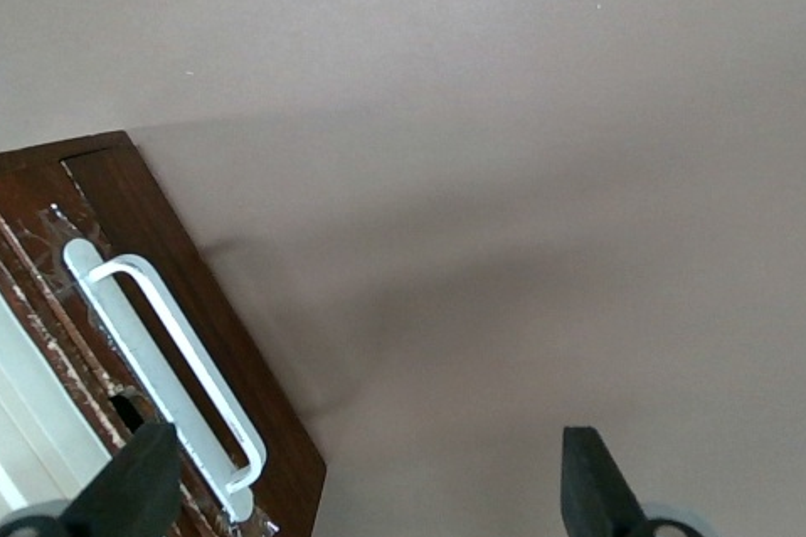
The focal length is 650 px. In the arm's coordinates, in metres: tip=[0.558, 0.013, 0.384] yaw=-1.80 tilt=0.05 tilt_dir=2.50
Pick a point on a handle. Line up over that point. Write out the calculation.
Handle: pixel (167, 362)
Going straight down, the gripper lands at: (406, 156)
Offset right in the image ≈ -0.158 m
Offset up in the image ≈ -0.115 m
Image right, in the arm's axes = (cos(yaw), sin(yaw)) = (cos(-1.80), sin(-1.80)) = (-0.227, -0.974)
Image up, in the arm's axes = (-sin(yaw), cos(yaw)) = (0.974, -0.227)
Move = offset right × image right + offset up × image up = -0.158 × (-0.227, -0.974) + (-0.115) × (0.974, -0.227) = (-0.076, 0.180) m
Target = tip + move = (0.558, 0.013) + (-0.076, 0.180) = (0.482, 0.193) m
Distance to move = √((-0.076)² + 0.180²) = 0.195 m
Already lined up (within 0.02 m)? 0.195 ≥ 0.02, so no
